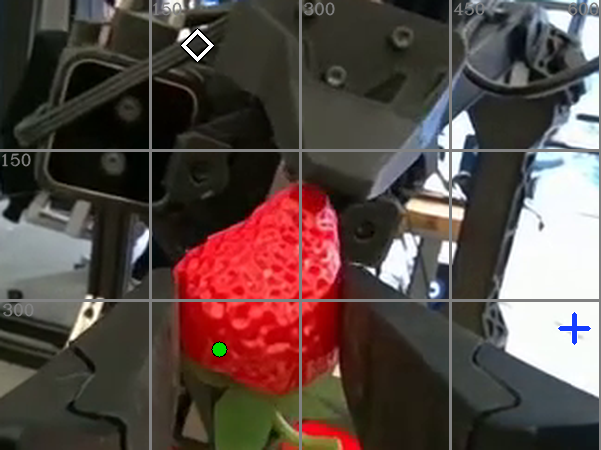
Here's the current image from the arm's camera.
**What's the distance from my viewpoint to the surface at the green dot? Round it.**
4 in.

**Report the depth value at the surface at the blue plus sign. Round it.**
129 in.

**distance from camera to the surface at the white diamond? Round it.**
7 in.

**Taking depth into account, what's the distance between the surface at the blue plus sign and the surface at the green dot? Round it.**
138 in.

